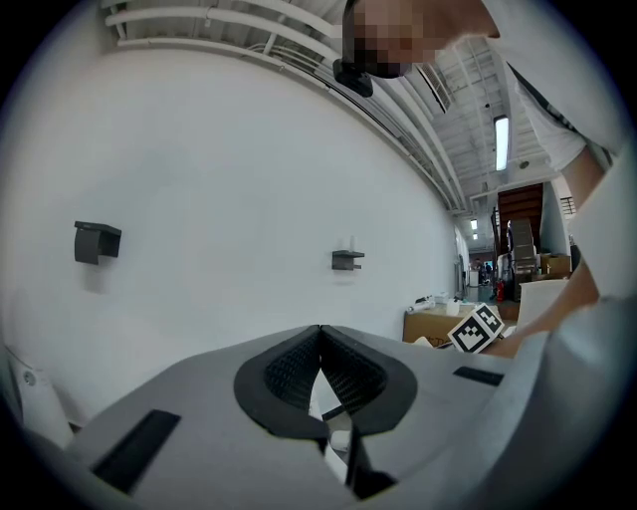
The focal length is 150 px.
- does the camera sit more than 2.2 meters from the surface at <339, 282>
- nope
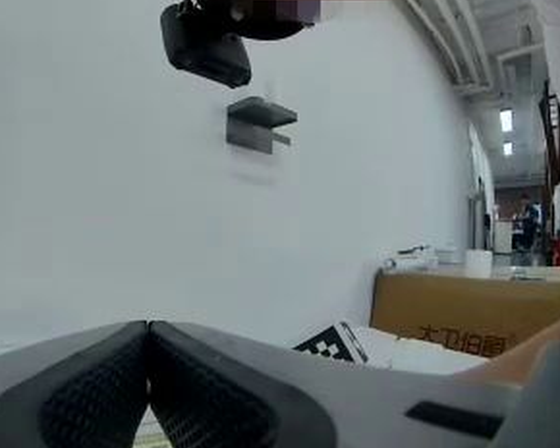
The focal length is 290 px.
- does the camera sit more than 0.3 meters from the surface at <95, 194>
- yep
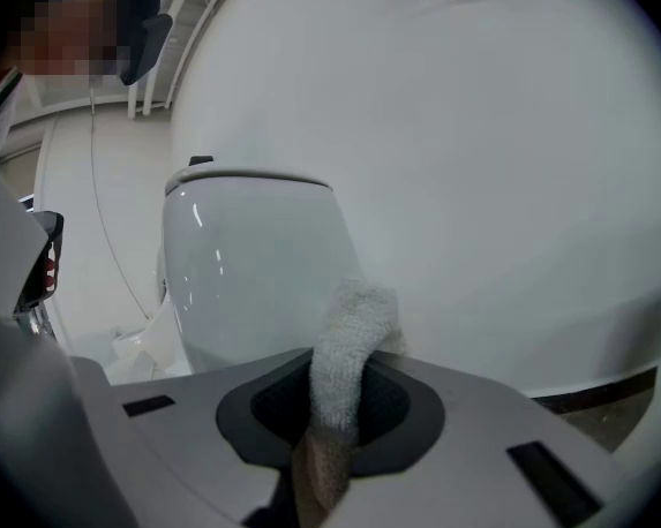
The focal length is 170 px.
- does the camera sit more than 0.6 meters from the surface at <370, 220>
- nope
